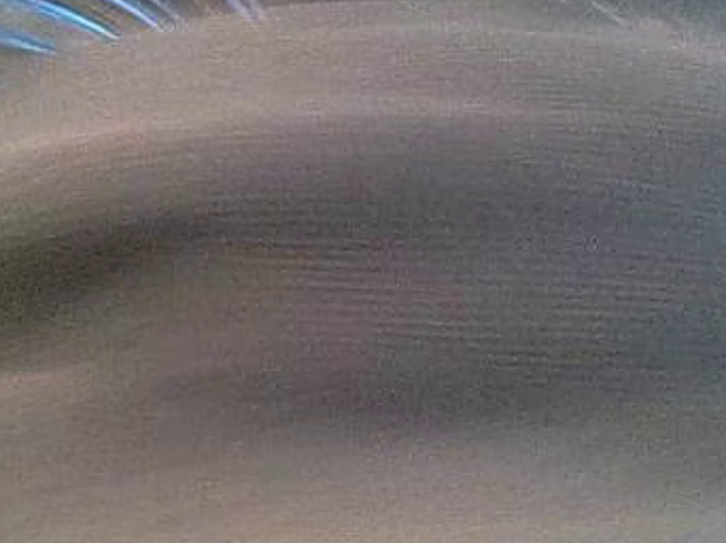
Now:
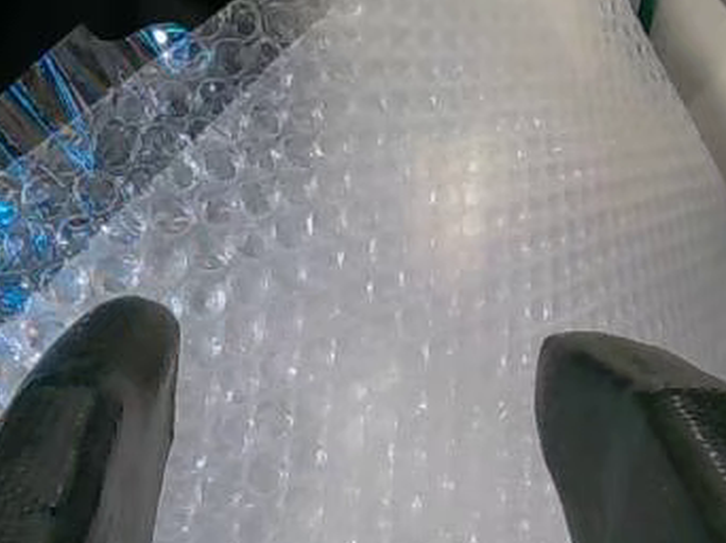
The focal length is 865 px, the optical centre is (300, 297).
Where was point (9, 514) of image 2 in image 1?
on the gripper
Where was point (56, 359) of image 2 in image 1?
on the gripper
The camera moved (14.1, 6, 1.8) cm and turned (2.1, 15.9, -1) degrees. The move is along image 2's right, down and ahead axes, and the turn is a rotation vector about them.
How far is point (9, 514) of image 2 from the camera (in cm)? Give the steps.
Same point in image 1: it moves with the camera, so can't triangulate
Depth by eye ≈ 6.2 cm
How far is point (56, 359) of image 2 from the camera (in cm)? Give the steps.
Same point in image 1: it moves with the camera, so can't triangulate
Depth by eye ≈ 8.2 cm
